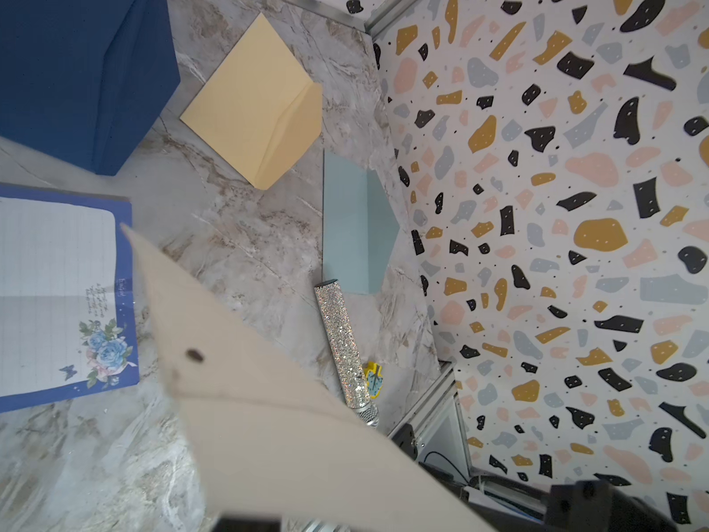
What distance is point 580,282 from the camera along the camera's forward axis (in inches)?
22.38

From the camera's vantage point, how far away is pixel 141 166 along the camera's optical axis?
292mm

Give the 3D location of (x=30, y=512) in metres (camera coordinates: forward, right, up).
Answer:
(0.206, -0.263, -0.187)

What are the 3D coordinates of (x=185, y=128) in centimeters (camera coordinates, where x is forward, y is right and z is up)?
(33.0, -19.7, 14.8)

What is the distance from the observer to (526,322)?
2.075 feet

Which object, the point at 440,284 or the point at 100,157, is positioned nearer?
the point at 100,157

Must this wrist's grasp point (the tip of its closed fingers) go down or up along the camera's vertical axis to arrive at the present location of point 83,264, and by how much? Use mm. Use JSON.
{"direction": "up", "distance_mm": 56}

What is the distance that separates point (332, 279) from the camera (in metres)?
0.475

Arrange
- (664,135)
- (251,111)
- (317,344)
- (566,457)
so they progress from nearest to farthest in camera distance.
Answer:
(251,111), (317,344), (664,135), (566,457)

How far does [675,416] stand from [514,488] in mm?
340

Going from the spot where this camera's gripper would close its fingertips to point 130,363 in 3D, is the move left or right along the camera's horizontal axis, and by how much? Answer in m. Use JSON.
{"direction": "left", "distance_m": 0.199}

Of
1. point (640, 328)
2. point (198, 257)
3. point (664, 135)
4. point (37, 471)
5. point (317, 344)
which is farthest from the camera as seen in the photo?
point (640, 328)

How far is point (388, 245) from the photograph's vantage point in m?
0.540

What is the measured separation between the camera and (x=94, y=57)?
0.269 metres

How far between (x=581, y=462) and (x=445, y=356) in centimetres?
30.2

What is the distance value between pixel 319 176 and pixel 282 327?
23.2 cm

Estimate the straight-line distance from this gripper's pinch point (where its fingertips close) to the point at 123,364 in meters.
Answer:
0.259

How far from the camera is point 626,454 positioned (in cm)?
58.6

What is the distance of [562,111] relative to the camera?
20.75 inches

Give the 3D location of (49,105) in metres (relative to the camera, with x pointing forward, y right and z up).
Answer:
(0.240, -0.270, 0.133)

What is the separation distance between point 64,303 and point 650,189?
0.748m

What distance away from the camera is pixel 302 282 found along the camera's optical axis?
17.12 inches

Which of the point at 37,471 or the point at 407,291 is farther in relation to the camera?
the point at 407,291

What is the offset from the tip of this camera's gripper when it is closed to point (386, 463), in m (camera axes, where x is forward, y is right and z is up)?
(0.004, 0.020, -0.006)

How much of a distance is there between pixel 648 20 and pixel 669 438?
0.597 m

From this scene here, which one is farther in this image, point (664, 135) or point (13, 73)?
point (664, 135)

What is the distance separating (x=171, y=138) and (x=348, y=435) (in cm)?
34.9
